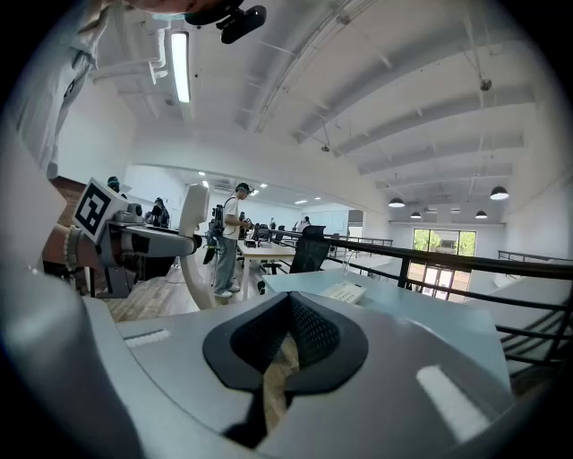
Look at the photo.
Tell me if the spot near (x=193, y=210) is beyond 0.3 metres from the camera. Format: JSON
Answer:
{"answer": false}
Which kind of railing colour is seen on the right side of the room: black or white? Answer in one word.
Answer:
Black
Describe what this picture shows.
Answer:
A fisheye view of a bright, white-walled open workspace with desks, an office chair, a few people, a dark railing and part of a robotic device in the foreground.
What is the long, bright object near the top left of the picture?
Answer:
A ceiling light
